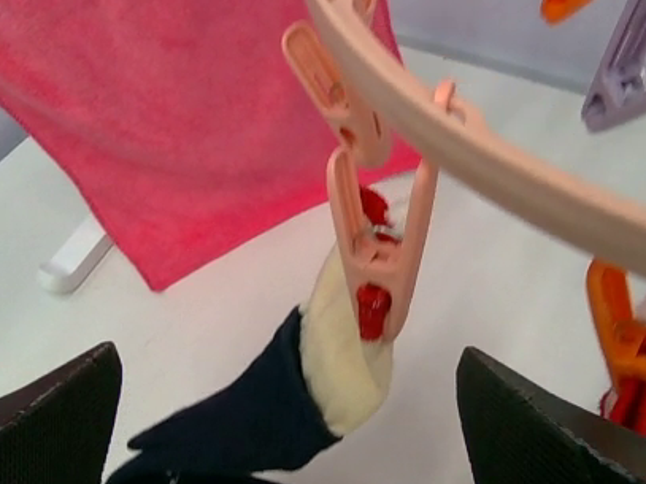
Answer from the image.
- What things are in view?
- A pink cloth, a cream and dark navy sock-like item held by a peach clip, part of a peach plastic hanger, orange and purple clips, a white bar, and two dark gripper fingers.
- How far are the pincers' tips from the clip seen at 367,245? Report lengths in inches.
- 2.4 inches
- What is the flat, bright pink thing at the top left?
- A piece of cloth
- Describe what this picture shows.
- Dark gripper fingers reach toward a cream and navy fabric item hanging from a peach plastic clip, with a pink cloth and other coloured clips around it against a pale background.
